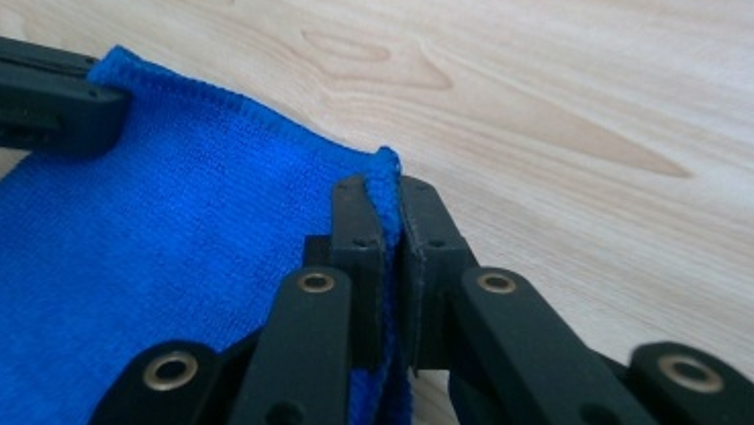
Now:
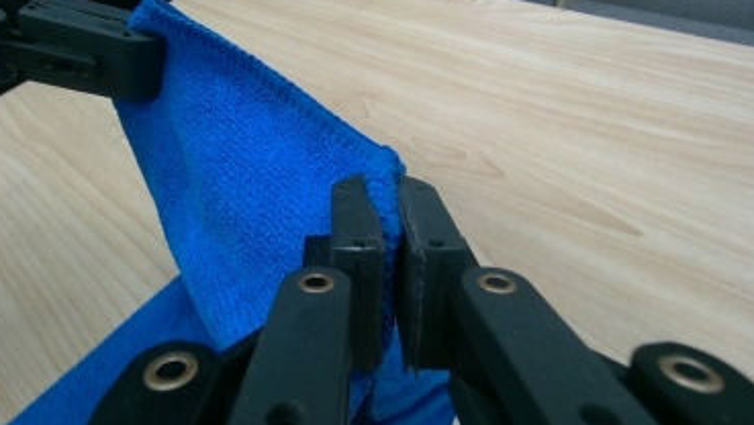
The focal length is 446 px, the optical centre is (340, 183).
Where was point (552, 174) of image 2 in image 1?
[533, 77]
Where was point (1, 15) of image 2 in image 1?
moved
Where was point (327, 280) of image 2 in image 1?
on the gripper
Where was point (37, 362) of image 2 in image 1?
out of view
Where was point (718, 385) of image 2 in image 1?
on the gripper
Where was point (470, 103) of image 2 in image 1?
out of view
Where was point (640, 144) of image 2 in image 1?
[672, 11]
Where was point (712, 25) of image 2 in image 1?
out of view
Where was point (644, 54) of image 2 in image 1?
out of view
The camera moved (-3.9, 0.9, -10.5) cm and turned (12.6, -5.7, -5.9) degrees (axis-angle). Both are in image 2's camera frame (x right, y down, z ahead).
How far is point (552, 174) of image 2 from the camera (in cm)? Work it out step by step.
Match in image 1: (533, 77)
Lens distortion: small
Corrected for the turn = (533, 77) rotated by (-12.6, 5.7, 5.9) degrees = (588, 197)
Shift in x = 588 - 552 = 36 px
Pixels from centre = 588 - 340 = 248 px
Depth = (focal length × move right - pixels from centre × move ahead) / shift = (446 × (-3.9) - 248 × (-10.5)) / 36 = (-1739.4 - (-2604)) / 36 = 864.6 / 36 = 24.0 cm
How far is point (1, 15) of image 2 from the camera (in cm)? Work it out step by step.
Match in image 1: it moved, so can't triangulate
Depth by eye ≈ 12.5 cm
